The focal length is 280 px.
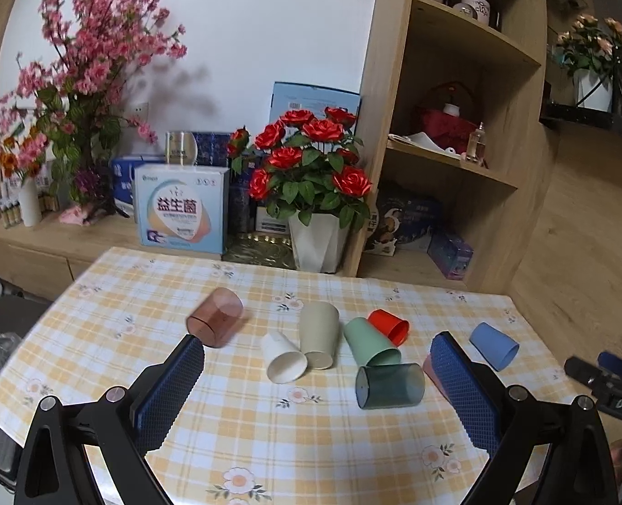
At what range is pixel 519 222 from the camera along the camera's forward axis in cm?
65.8

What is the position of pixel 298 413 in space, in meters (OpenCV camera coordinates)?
(-0.019, 0.235, 0.363)

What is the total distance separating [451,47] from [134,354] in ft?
3.835

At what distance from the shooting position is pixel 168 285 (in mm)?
576

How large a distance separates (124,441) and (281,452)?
333mm

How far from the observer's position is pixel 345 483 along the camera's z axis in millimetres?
266

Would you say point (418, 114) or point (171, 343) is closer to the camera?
point (171, 343)

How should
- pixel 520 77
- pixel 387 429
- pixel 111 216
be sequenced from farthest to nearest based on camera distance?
pixel 111 216 → pixel 520 77 → pixel 387 429

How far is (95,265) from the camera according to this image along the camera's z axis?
0.577m

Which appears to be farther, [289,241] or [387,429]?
[289,241]

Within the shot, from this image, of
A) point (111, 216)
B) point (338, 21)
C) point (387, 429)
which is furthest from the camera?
point (111, 216)

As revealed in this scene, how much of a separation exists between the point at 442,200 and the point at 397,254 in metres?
0.289

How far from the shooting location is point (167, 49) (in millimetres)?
596

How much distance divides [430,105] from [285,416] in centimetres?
94.1

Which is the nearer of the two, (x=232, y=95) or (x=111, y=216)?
(x=232, y=95)

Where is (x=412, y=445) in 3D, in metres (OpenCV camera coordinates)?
(0.147, 0.284, 0.321)

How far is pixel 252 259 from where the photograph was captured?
79.4 cm

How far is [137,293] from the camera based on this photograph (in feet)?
1.736

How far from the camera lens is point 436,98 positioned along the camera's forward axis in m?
0.764

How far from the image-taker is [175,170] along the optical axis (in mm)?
678

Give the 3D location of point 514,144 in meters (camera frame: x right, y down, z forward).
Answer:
(0.592, -0.316, 0.615)

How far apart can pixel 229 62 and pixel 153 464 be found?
1.088 m

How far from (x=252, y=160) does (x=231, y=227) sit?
0.749 feet
